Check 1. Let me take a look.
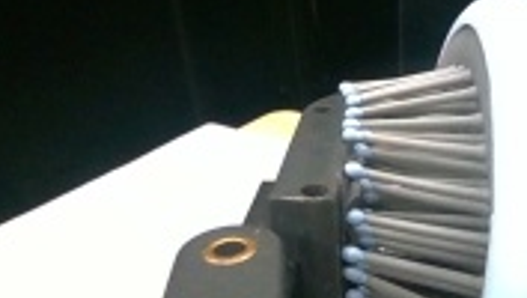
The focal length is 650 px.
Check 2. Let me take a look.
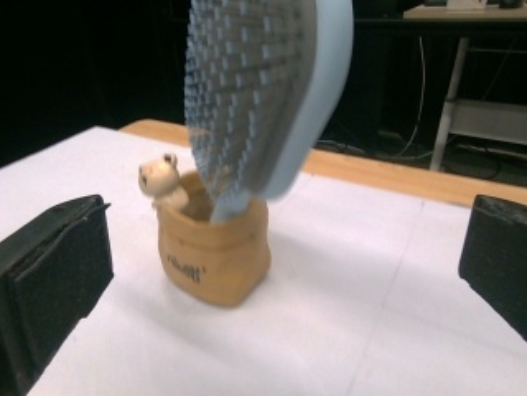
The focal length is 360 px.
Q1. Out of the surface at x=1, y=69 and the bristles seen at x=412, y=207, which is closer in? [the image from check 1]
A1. bristles seen at x=412, y=207

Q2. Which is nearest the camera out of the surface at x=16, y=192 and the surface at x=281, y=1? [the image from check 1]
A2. surface at x=16, y=192

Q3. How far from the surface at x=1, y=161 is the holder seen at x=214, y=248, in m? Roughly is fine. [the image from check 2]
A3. 1.2

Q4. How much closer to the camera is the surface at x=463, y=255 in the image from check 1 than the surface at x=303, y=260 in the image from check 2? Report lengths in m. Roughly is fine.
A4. 0.2

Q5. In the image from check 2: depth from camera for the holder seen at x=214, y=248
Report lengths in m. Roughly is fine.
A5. 0.2

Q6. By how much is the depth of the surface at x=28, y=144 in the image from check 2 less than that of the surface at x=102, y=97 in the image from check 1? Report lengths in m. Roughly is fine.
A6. 0.3

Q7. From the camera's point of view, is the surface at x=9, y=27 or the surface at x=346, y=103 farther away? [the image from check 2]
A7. surface at x=346, y=103

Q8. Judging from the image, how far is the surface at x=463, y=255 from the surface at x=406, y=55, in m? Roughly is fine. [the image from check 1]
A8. 1.5

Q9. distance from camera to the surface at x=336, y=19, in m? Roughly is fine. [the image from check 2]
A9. 0.1

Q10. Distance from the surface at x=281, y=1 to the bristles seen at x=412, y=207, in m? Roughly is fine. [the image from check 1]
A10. 1.5

